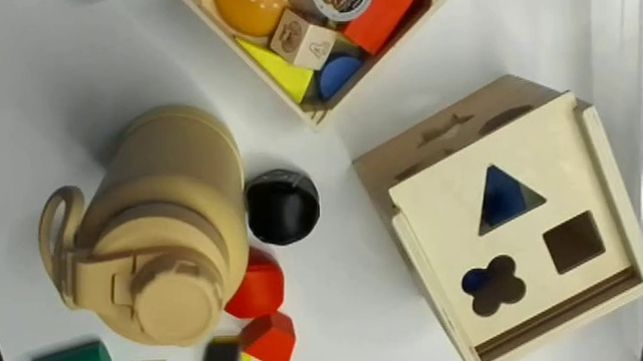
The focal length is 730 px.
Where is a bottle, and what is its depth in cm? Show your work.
Position in the image: (188, 159)
Endpoints: (99, 187), (245, 269)
Span in pixels = sqrt((245 - 99)**2 + (269 - 187)**2) = 167 px
Physical span ~ 8.8 cm
Distance = focal length * physical span / span in pixels = 730 * 8.8 / 167 = 38.5 cm
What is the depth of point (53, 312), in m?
0.589
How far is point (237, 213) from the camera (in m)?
0.402
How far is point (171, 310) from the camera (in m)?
0.339
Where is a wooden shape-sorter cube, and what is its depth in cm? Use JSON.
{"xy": [523, 232], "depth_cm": 48.7}
